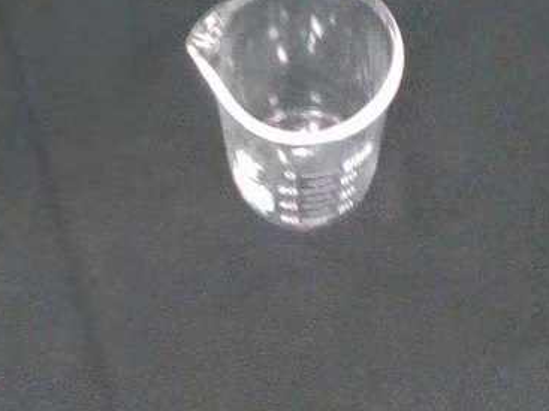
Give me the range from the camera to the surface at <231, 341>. About 302 mm.
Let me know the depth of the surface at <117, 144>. Looks like 330 mm.
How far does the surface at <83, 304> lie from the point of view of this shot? I'd estimate 308 mm.
